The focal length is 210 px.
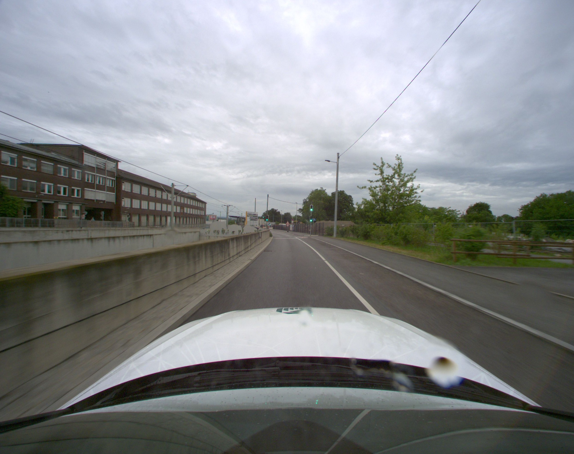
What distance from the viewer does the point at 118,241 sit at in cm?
1477

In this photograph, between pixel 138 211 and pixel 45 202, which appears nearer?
pixel 45 202

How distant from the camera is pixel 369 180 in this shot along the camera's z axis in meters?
33.5

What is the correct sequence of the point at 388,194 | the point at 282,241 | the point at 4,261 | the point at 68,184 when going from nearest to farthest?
the point at 4,261 → the point at 282,241 → the point at 388,194 → the point at 68,184

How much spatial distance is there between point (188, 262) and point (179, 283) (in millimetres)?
534

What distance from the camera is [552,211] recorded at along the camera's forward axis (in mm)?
65627

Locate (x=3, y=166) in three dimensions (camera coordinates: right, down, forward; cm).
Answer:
(-4557, -923, 3401)

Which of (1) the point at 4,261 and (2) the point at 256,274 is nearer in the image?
(2) the point at 256,274

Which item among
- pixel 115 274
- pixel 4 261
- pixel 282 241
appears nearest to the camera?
pixel 115 274

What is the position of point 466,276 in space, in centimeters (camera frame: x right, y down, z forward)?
(511, 146, 625)

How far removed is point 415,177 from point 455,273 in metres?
32.0

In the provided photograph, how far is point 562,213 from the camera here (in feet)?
210

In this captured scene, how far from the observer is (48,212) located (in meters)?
41.3

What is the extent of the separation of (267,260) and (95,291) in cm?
718

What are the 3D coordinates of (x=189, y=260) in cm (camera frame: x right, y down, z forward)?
(-237, 80, 500)

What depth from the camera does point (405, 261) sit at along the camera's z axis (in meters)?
9.19

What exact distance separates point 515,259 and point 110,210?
244 ft

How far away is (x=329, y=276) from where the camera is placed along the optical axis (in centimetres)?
647

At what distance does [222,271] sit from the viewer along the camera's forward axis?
6539mm

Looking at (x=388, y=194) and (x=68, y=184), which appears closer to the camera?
(x=388, y=194)

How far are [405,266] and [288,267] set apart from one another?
13.8 feet

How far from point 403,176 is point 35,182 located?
2509 inches

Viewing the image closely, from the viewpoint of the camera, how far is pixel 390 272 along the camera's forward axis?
687cm
